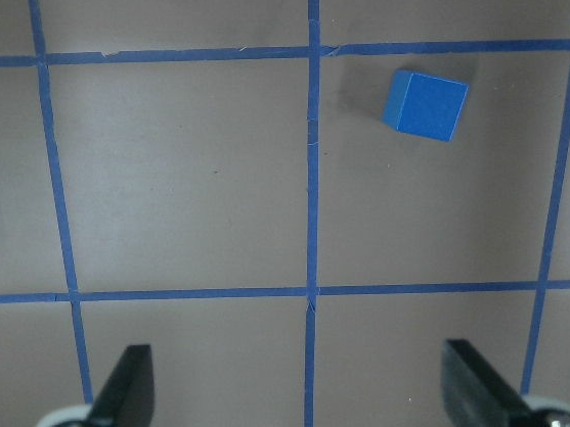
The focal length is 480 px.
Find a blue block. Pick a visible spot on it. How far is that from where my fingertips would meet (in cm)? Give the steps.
Where the fingertips would meet: at (293, 352), depth ≈ 16.0 cm
Blue block: at (426, 106), depth ≈ 39.0 cm
Forward = object depth - fingertip depth = 39.0 - 16.0 = 23.0 cm
Right of the fingertips ≈ 12.5 cm
Down from the fingertips ≈ -11.9 cm
Straight-line distance = √(forward² + right² + down²) = √(23.0² + 12.5² + (-11.9)²) = 28.8 cm
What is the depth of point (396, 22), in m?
0.420
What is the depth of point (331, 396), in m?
0.528
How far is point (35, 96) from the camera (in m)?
0.437
